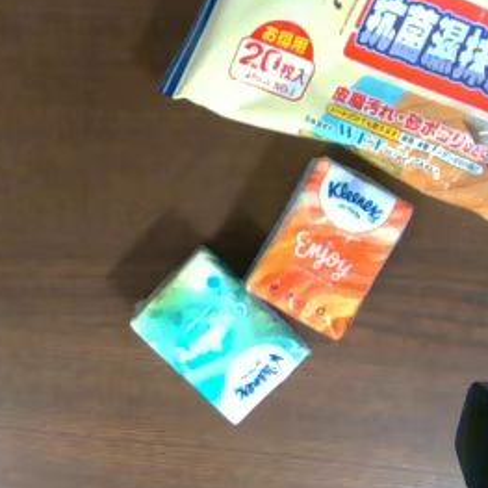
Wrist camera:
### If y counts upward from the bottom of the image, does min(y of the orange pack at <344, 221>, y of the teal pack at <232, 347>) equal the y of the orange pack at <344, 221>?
no

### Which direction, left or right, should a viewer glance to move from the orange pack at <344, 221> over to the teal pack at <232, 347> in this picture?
left

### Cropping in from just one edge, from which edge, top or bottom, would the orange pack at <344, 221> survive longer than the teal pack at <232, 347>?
bottom

